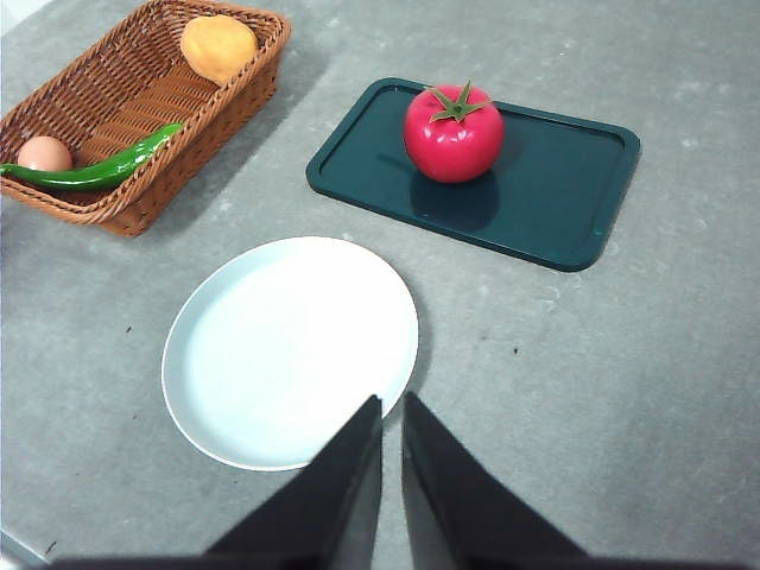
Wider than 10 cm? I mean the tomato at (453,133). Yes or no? no
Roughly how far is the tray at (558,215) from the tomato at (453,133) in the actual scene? approximately 10.8 cm
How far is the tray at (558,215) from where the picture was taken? approximately 43.5 cm
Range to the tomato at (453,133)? approximately 42.3 cm
